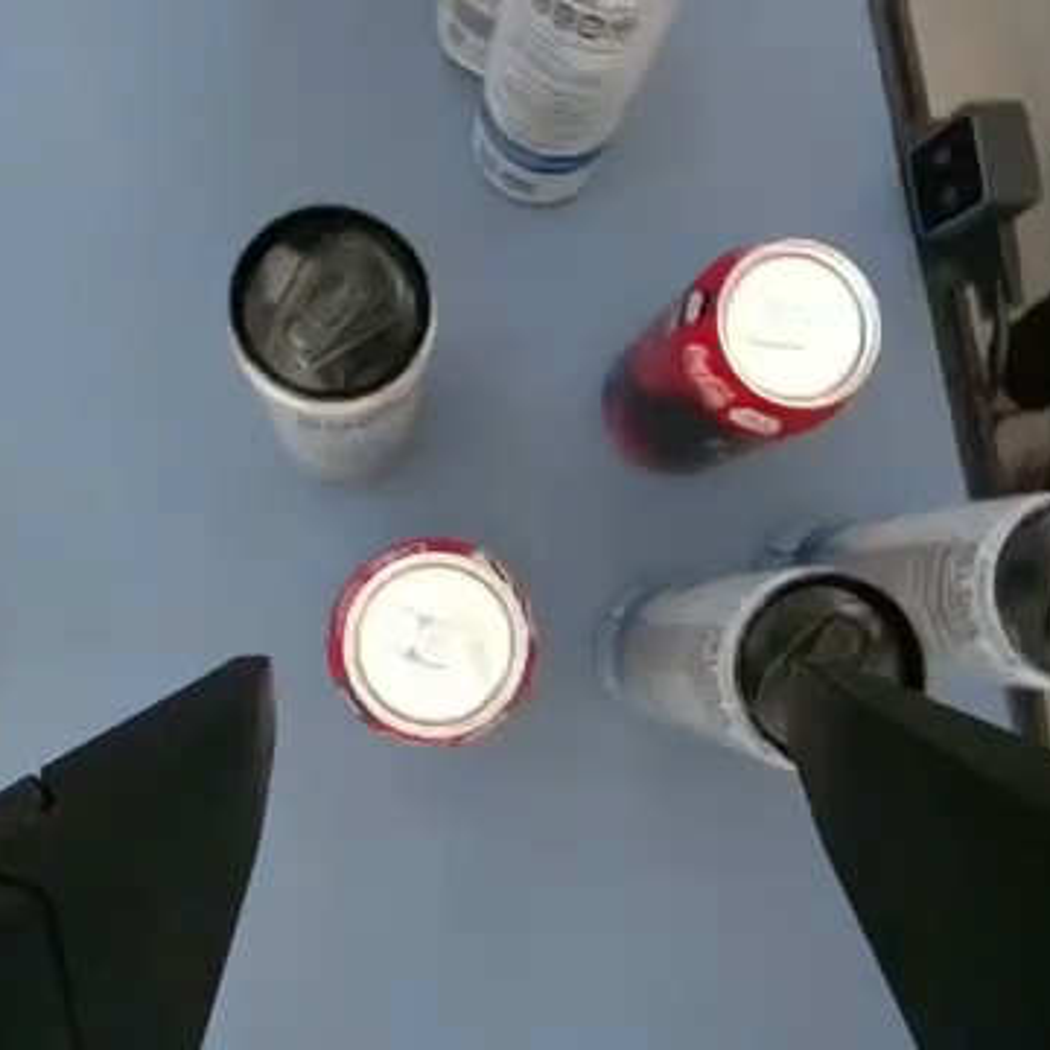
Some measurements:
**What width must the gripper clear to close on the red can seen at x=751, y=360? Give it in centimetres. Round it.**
about 6 cm

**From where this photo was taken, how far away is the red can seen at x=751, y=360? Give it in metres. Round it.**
about 0.29 m

